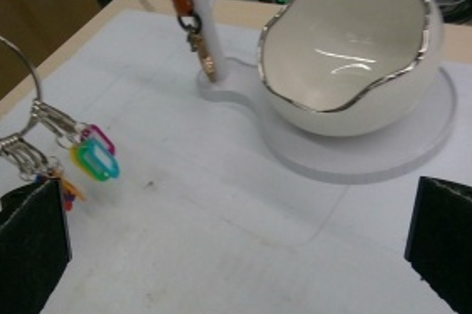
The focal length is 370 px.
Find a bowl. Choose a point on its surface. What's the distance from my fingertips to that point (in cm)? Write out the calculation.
Where the fingertips would meet: at (226, 198), depth ≈ 11.2 cm
Bowl: at (350, 47), depth ≈ 32.7 cm
Ahead = object depth − fingertip depth = 32.7 − 11.2 = 21.5 cm
Right of the fingertips ≈ 12.8 cm
Down from the fingertips ≈ -12.3 cm
Distance = √(ahead² + right² + down²) = √(21.5² + 12.8² + (-12.3)²) = 27.9 cm
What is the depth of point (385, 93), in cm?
24.1
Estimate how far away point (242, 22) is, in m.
0.50
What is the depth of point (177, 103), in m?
0.43
